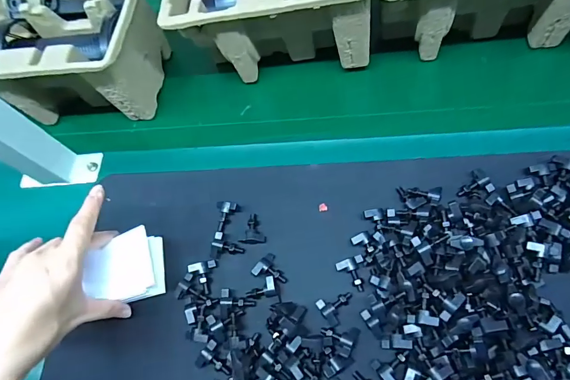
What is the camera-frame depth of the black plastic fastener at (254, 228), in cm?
38.5
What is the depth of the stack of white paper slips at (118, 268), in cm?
36.9
